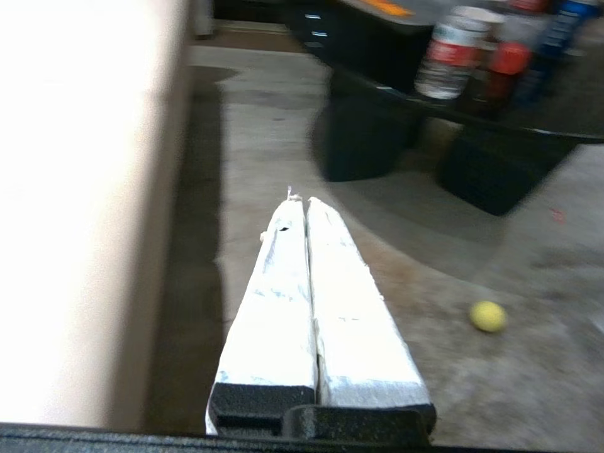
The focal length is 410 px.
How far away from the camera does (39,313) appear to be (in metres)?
0.34

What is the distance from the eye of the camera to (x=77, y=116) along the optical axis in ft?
1.84

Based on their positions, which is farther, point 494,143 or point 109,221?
point 494,143

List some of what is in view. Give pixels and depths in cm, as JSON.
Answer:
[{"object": "tennis ball", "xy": [488, 315], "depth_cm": 92.8}]

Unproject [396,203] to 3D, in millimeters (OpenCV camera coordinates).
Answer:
(271, -65, 1228)

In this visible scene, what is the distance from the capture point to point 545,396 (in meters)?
0.87

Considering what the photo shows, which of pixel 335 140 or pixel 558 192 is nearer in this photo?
pixel 335 140

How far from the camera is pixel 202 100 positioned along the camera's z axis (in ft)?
4.79

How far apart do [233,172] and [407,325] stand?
645 millimetres

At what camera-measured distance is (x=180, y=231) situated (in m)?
1.01

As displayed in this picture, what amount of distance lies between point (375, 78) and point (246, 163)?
571 mm

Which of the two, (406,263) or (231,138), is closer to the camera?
(406,263)

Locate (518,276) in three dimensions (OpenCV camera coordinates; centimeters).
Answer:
(55.2, 13.0, 109.9)

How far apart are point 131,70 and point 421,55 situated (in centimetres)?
60.5

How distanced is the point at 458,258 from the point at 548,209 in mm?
433

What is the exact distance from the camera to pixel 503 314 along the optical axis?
0.94 meters

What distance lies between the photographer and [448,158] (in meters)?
1.25

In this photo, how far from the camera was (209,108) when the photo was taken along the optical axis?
1426 mm
